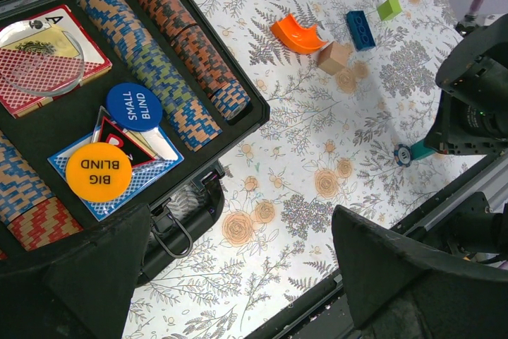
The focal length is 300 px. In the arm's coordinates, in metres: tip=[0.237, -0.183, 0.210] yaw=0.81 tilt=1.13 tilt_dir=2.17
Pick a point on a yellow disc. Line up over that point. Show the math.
Yellow disc: pixel (99, 164)
Where the gripper would land: (172, 225)
Offset right in the picture ≈ -0.070 m
Offset up in the picture ≈ 0.044 m
Picture right, in the arm's axes = (cos(yaw), sin(yaw)) = (cos(0.81), sin(0.81)) = (0.689, 0.724)
Picture up, in the arm's axes = (-sin(yaw), cos(yaw)) = (-0.724, 0.689)
Move = offset right × picture right + offset up × picture up = -0.070 × (0.689, 0.724) + 0.044 × (-0.724, 0.689) = (-0.080, -0.020) m
Goal = tip + move = (0.237, -0.183) + (-0.080, -0.020) = (0.157, -0.203) m
Length of the move = √((-0.080)² + (-0.020)²) = 0.082 m
Lined up already (within 0.02 m)? 0.082 ≥ 0.02, so no
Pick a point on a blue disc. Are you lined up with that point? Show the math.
Blue disc: pixel (134, 106)
Where the gripper would land: (172, 225)
Offset right in the picture ≈ -0.047 m
Offset up in the picture ≈ 0.100 m
Picture right, in the arm's axes = (cos(yaw), sin(yaw)) = (cos(0.81), sin(0.81)) = (0.689, 0.724)
Picture up, in the arm's axes = (-sin(yaw), cos(yaw)) = (-0.724, 0.689)
Move = offset right × picture right + offset up × picture up = -0.047 × (0.689, 0.724) + 0.100 × (-0.724, 0.689) = (-0.105, 0.035) m
Goal = tip + move = (0.237, -0.183) + (-0.105, 0.035) = (0.132, -0.148) m
Length of the move = √((-0.105)² + 0.035²) = 0.111 m
Lined up (within 0.02 m)? 0.111 ≥ 0.02, so no
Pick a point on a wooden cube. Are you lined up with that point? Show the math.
Wooden cube: pixel (334, 56)
Where the gripper would land: (172, 225)
Offset right in the picture ≈ 0.214 m
Offset up in the picture ≈ 0.239 m
Picture right, in the arm's axes = (cos(yaw), sin(yaw)) = (cos(0.81), sin(0.81)) = (0.689, 0.724)
Picture up, in the arm's axes = (-sin(yaw), cos(yaw)) = (-0.724, 0.689)
Move = offset right × picture right + offset up × picture up = 0.214 × (0.689, 0.724) + 0.239 × (-0.724, 0.689) = (-0.026, 0.320) m
Goal = tip + move = (0.237, -0.183) + (-0.026, 0.320) = (0.211, 0.137) m
Length of the move = √((-0.026)² + 0.320²) = 0.321 m
Lined up (within 0.02 m)? 0.321 ≥ 0.02, so no
